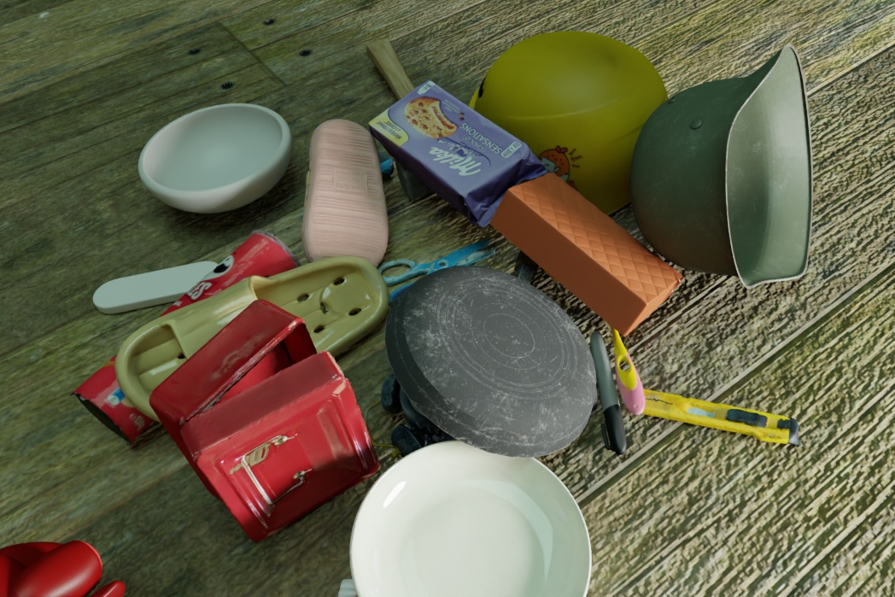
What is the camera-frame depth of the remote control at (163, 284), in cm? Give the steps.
Opposite edges: (92, 296), (212, 270)
True size across the view ≈ 13.3 cm
Apparent size = √((212 − 92)² + (296 − 270)²) = 123 px
Focal length ≈ 780 px
Depth = focal length × true size / apparent size = 780 × 13.3 / 123 = 84.3 cm
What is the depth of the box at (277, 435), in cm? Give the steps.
Opposite edges: (212, 338), (325, 503)
True size across the view ≈ 16.3 cm
Apparent size = √((325 − 212)² + (503 − 338)²) = 200 px
Depth = focal length × true size / apparent size = 780 × 16.3 / 200 = 63.6 cm
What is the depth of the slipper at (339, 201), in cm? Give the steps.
Opposite edges: (349, 120), (338, 256)
True size across the view ≈ 15.3 cm
Apparent size = √((349 − 338)² + (256 − 120)²) = 136 px
Depth = focal length × true size / apparent size = 780 × 15.3 / 136 = 87.8 cm
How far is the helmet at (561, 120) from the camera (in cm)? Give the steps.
Opposite edges: (479, 85), (630, 201)
True size across the view ≈ 21.3 cm
Apparent size = √((630 − 479)² + (201 − 85)²) = 190 px
Depth = focal length × true size / apparent size = 780 × 21.3 / 190 = 87.4 cm
